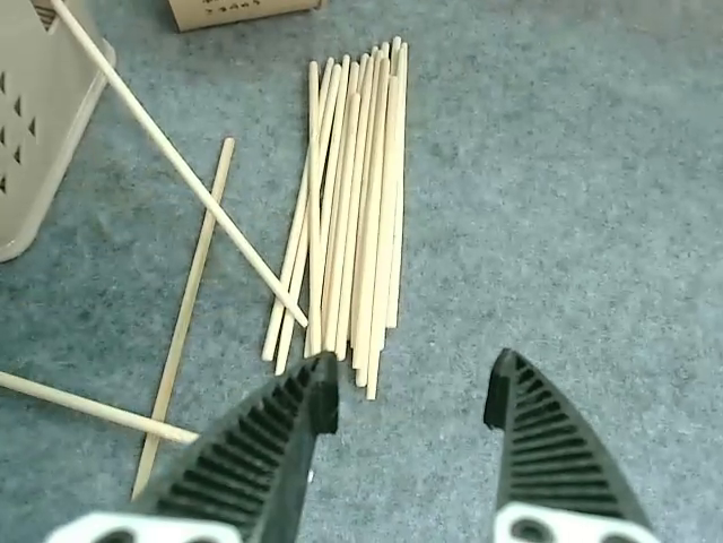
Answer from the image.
which one is more distant point [556, 238] or point [595, 496]
Point [556, 238]
distance from camera to point [189, 28]?
30.3 cm
Point [296, 61] or point [78, 379], farther from camera?
Point [296, 61]
